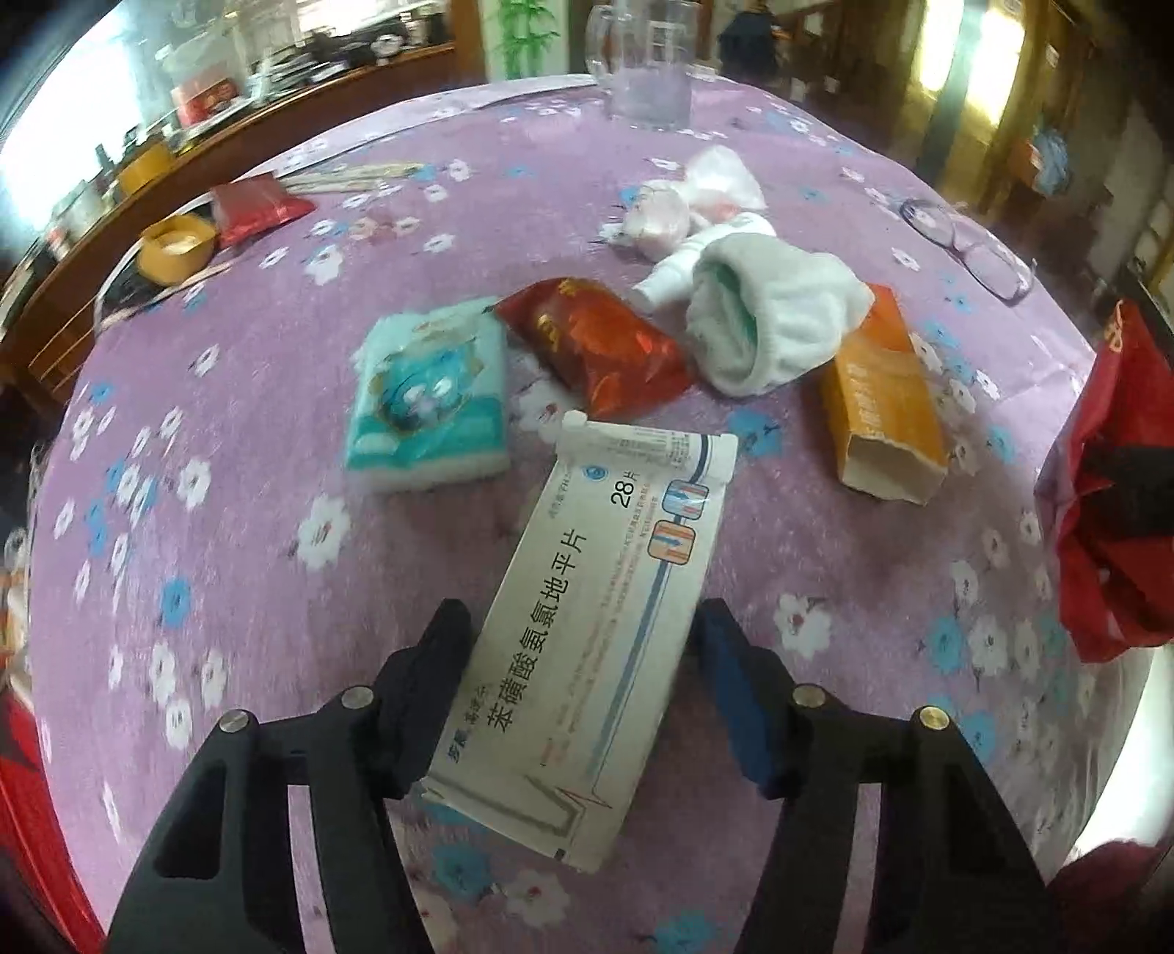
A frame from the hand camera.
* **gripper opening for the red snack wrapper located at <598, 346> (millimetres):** 35
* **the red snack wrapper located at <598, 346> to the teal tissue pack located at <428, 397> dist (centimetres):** 5.8
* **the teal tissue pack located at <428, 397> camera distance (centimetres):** 14.0
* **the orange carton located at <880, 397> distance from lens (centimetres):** 13.4
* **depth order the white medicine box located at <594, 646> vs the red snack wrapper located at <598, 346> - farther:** red snack wrapper
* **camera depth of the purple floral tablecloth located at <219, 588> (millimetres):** 127
